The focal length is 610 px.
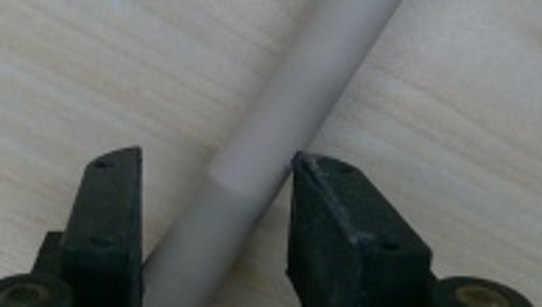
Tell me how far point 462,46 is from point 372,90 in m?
0.021

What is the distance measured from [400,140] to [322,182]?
46 millimetres

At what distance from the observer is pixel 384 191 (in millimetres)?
129

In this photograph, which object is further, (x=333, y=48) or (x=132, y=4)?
(x=132, y=4)

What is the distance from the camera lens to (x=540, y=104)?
0.136m

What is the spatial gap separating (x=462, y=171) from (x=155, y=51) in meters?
0.068

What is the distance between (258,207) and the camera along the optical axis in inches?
3.88

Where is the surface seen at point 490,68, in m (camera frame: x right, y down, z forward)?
(0.044, -0.018, 0.135)

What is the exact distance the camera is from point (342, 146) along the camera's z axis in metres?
0.128

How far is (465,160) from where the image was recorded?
133 mm

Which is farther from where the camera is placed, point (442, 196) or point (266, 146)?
point (442, 196)

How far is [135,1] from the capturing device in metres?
0.123

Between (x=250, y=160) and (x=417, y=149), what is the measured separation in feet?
0.155

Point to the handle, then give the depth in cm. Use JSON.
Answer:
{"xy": [216, 249], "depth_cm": 9.6}

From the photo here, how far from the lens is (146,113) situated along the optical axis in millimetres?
122

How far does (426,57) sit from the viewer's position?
133 mm

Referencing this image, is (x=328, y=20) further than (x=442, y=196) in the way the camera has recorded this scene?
No

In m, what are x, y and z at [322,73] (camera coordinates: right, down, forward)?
(0.008, -0.013, 0.100)
